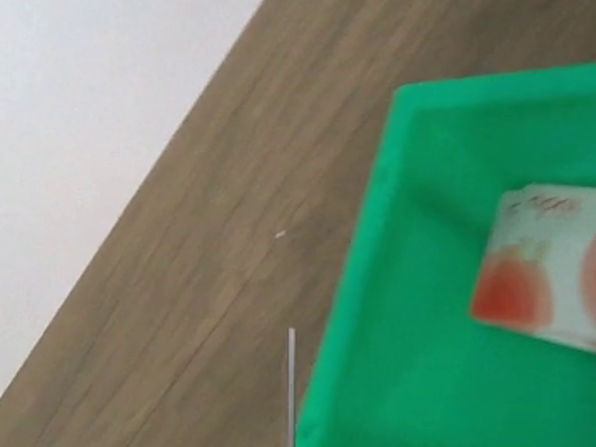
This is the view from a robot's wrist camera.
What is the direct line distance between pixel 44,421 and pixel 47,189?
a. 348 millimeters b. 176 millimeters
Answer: b
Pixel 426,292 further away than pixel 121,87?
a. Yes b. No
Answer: b
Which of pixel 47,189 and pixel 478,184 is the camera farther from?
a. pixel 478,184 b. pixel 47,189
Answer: b
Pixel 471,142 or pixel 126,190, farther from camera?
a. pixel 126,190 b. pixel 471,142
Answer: a
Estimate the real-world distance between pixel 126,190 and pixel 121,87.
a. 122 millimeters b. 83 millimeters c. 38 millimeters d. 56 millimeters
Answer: b
